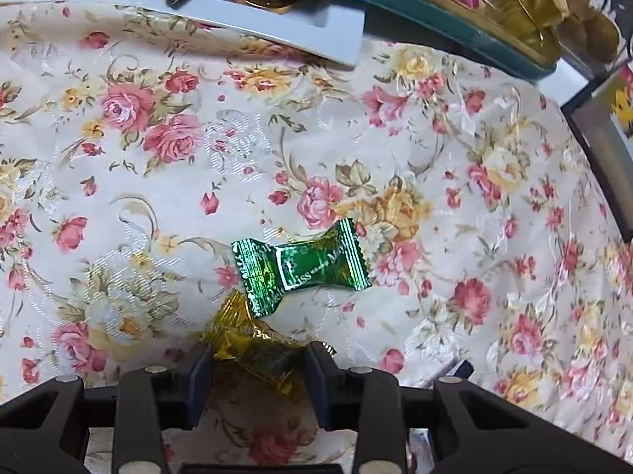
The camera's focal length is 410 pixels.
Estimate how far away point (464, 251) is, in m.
0.196
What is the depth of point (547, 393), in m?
0.191
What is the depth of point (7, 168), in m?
0.166
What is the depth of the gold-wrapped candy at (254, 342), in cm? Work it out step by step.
Real size ≈ 4.2 cm
Edge pixels: (214, 316), (296, 370)
Apparent size = √((296 − 214)² + (370 − 316)²) = 98 px
Distance from the camera = focal length × real size ÷ apparent size = 410 × 4.2 ÷ 98 = 17.6 cm
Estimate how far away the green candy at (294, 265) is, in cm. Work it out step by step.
Real size ≈ 5.7 cm
Edge pixels: (242, 280), (360, 248)
Apparent size = √((360 − 242)² + (280 − 248)²) = 122 px
Distance from the camera = focal length × real size ÷ apparent size = 410 × 5.7 ÷ 122 = 19.2 cm
